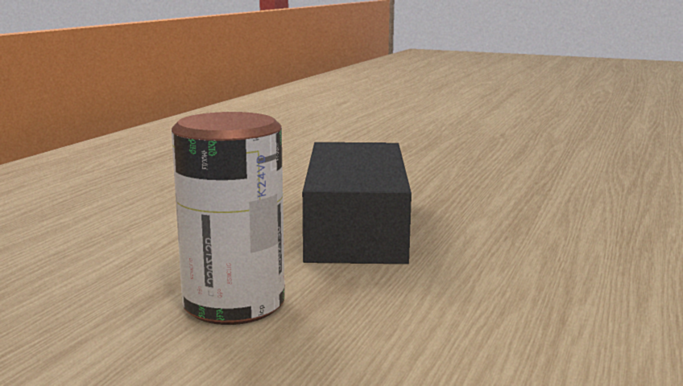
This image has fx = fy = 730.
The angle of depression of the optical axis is 17°.
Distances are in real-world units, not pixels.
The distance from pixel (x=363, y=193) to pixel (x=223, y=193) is 14cm.
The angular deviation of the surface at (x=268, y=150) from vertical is 0°.
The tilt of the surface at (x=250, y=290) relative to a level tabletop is 90°.
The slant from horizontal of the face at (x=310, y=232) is 90°.
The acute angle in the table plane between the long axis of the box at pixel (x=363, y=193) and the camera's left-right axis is 89°.
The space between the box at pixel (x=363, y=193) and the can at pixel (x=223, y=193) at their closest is 5cm.
